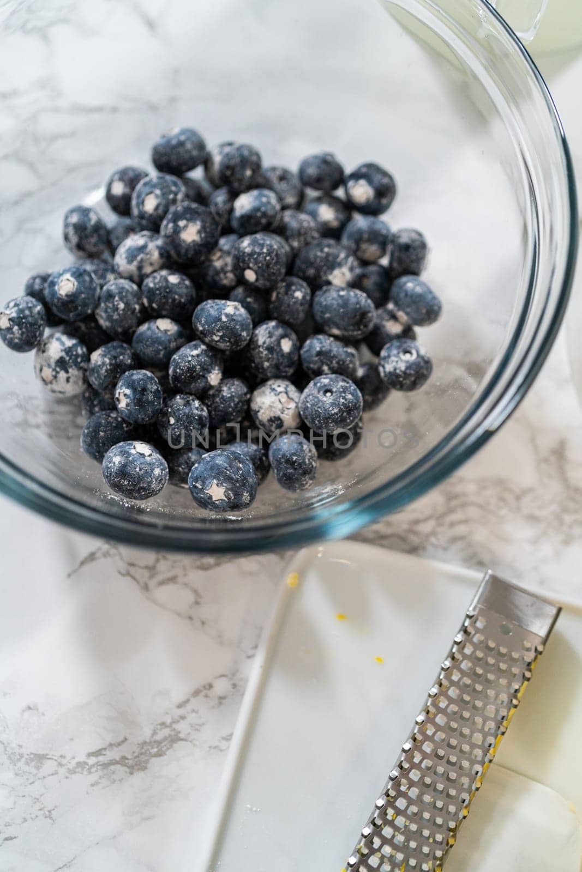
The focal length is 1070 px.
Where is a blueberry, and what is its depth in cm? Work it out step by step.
Location: (223, 482)
Endpoints: (187, 482), (257, 480)
Apparent span = √((257 − 187)² + (482 − 480)²) = 70 px
Actual span ≈ 1.6 cm
Depth = focal length × actual span ÷ apparent span = 1070 × 1.6 ÷ 70 = 24.5 cm
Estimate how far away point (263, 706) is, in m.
0.27
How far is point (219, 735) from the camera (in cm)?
27.6
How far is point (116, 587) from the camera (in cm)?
28.1
